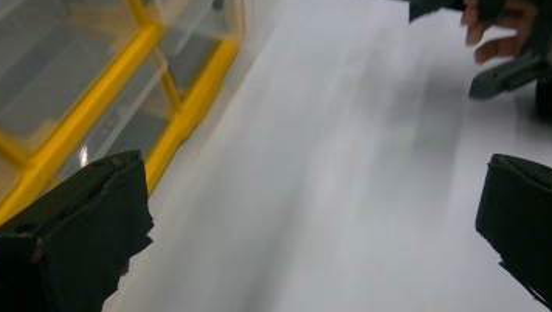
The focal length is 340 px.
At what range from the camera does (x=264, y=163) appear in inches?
12.57

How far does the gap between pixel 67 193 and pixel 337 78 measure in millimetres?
339

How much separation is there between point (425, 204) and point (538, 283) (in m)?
0.234

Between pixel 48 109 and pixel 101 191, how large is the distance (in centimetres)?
14.9

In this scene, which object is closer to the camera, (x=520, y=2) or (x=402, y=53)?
(x=520, y=2)

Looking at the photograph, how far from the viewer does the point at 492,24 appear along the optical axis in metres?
0.288

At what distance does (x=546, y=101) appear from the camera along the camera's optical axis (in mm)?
333

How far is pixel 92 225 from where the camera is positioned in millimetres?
67

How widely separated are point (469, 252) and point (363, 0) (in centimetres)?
33.8

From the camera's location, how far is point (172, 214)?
293 millimetres

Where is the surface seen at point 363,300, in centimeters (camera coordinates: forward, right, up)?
(25.4, 6.6, -10.9)

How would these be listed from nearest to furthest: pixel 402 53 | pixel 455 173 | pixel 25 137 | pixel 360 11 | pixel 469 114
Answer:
pixel 25 137, pixel 455 173, pixel 469 114, pixel 402 53, pixel 360 11

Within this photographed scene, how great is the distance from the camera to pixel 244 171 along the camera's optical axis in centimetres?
31.5

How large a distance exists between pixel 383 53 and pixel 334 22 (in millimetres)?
79

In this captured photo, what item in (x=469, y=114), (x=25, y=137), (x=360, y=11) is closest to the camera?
(x=25, y=137)

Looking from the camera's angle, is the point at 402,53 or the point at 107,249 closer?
the point at 107,249

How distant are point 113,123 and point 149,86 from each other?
0.040m

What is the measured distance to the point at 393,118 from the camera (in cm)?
34.4

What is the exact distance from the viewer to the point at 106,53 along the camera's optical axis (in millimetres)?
214

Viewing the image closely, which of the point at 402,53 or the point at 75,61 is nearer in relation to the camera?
the point at 75,61

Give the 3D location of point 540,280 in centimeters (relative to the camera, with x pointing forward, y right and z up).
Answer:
(7.3, 5.8, -2.7)

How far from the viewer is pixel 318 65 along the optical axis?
0.386 metres

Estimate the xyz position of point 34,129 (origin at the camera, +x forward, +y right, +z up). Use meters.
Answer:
(0.180, -0.129, 0.014)
